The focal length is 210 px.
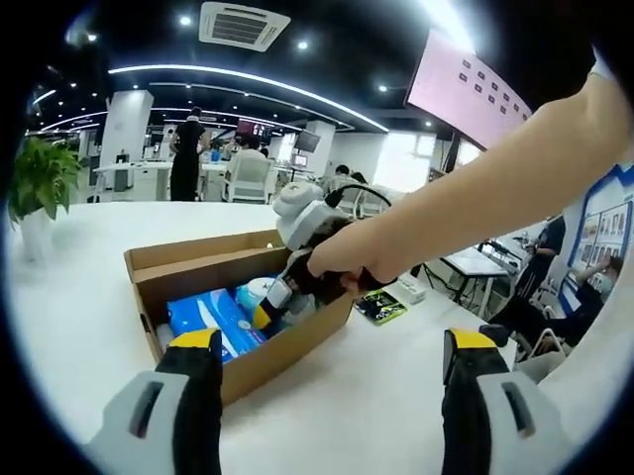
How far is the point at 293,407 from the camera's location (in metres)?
0.179

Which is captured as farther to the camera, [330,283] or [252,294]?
[252,294]

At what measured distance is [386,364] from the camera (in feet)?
0.890

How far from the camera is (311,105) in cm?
457.3

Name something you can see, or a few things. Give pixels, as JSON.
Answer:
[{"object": "white bench", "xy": [69, 307]}]

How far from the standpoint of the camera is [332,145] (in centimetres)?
626.5

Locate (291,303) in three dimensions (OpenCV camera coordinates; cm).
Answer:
(-4.3, 7.1, 22.7)

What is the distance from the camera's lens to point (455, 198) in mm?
140

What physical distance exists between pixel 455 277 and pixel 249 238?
2.819 meters

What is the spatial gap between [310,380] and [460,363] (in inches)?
8.62

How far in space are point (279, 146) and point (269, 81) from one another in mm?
2891

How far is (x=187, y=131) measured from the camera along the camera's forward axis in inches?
71.95

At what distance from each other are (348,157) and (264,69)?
3.629 metres

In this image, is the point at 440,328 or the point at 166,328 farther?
the point at 440,328

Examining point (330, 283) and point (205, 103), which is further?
point (205, 103)

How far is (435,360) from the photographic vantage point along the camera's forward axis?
28.7cm

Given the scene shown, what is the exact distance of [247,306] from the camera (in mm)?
256

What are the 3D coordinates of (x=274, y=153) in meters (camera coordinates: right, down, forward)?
(-1.701, -2.703, 5.955)
